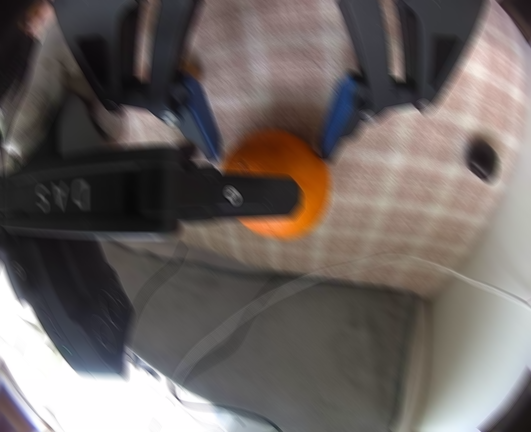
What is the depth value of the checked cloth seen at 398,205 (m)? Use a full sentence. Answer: The checked cloth seen at 398,205 lies at roughly 0.14 meters from the camera.
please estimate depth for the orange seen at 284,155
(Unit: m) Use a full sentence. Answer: From the lens, the orange seen at 284,155 is about 0.11 meters away.
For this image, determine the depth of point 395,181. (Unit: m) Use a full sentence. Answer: From the viewpoint of this photo, point 395,181 is 0.13 meters away.
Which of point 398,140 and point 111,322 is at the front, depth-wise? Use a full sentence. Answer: Between point 398,140 and point 111,322, the one closer to the camera is point 111,322.
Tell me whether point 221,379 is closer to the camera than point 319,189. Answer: no
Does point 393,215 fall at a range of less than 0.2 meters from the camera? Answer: yes
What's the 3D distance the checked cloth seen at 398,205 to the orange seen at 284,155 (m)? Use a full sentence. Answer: The distance of the checked cloth seen at 398,205 from the orange seen at 284,155 is about 0.10 meters.
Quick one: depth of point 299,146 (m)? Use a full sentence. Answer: The camera depth at point 299,146 is 0.11 meters.
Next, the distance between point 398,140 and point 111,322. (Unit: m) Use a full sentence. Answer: Taking depth into account, point 398,140 and point 111,322 are 0.21 meters apart.
